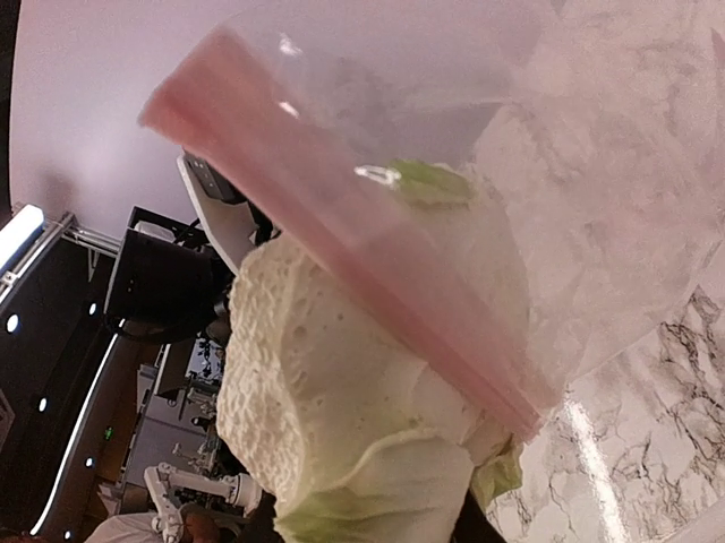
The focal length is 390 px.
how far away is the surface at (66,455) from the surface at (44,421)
47.8 centimeters
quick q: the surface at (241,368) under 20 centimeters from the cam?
yes
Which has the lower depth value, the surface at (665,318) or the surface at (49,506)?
the surface at (665,318)
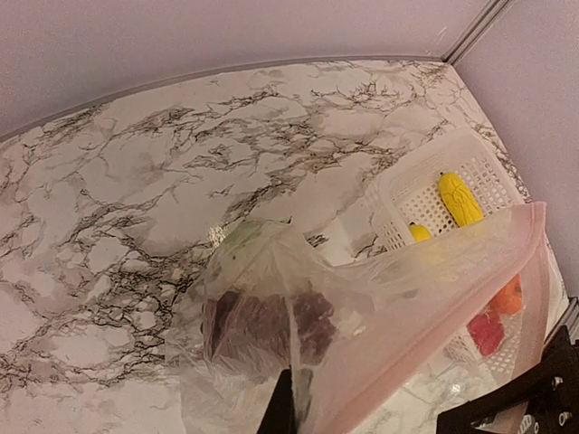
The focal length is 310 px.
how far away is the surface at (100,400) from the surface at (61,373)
6.0 centimeters
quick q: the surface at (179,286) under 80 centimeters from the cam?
yes
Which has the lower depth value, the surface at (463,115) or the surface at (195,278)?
the surface at (195,278)
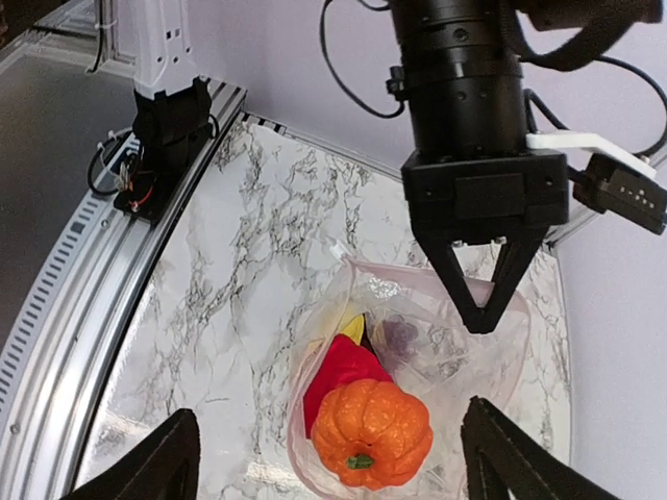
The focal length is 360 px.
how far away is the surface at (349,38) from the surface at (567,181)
48.9 centimeters
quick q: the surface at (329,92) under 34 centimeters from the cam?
no
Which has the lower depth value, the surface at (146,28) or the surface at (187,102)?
the surface at (146,28)
